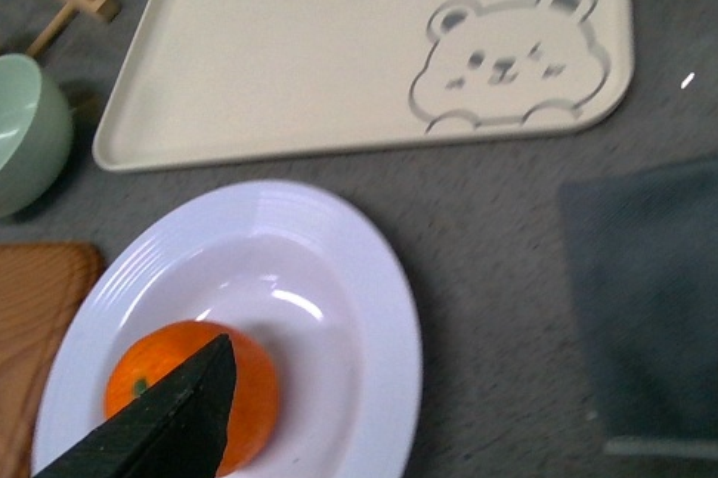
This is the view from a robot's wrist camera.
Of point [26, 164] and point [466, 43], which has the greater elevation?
Point [26, 164]
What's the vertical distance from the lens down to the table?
27 cm
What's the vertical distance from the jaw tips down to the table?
17 cm
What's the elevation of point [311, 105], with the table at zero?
0 cm
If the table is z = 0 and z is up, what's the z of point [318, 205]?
3 cm
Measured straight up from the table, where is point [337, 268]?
3 cm
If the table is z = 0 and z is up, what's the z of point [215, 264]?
2 cm
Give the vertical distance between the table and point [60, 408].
3 cm
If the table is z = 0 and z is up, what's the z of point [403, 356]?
3 cm
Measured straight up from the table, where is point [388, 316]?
3 cm
